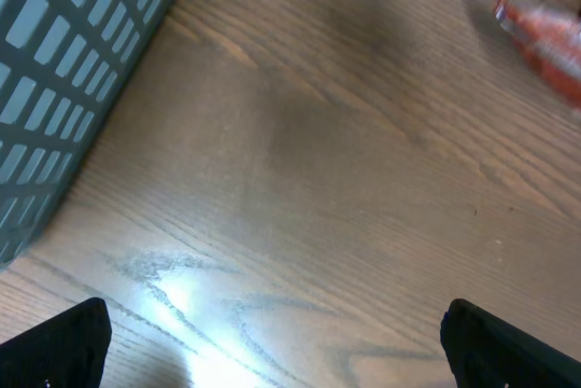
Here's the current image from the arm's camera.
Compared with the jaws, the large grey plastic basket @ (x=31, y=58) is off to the left.
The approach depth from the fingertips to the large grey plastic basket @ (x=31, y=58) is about 11.8 cm.
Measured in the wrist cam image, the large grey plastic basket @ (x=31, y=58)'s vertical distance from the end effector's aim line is 5.7 cm up.
